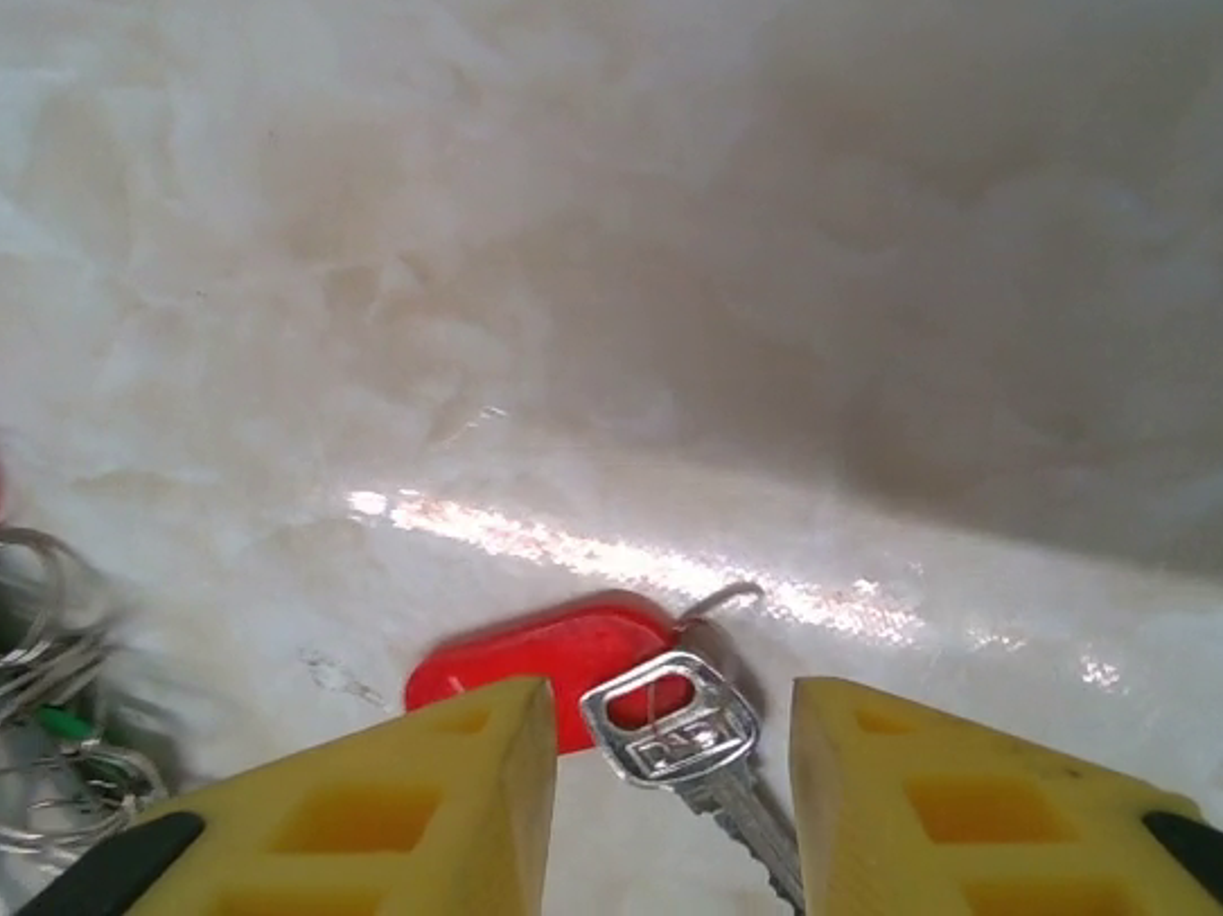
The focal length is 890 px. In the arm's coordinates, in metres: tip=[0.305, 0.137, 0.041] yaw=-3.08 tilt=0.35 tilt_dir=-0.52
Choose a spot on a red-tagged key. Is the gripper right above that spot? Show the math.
Red-tagged key: pixel (581, 644)
Going straight down, the gripper lands at: (740, 578)
Error right in the picture ≈ -0.024 m
Error up in the picture ≈ -0.013 m
Picture right, in the arm's axes = (cos(yaw), sin(yaw)) = (cos(-3.08), sin(-3.08)) = (-0.998, -0.062)
Picture up, in the arm's axes = (-sin(yaw), cos(yaw)) = (0.062, -0.998)
Move = error right · picture right + error up · picture up = -0.024 · (-0.998, -0.062) + (-0.013) · (0.062, -0.998) = (0.023, 0.014) m
Goal = tip + move = (0.305, 0.137) + (0.023, 0.014) = (0.328, 0.151) m
Distance to move = √(0.023² + 0.014²) = 0.027 m
Lined up (within 0.02 m)? 0.027 ≥ 0.02, so no
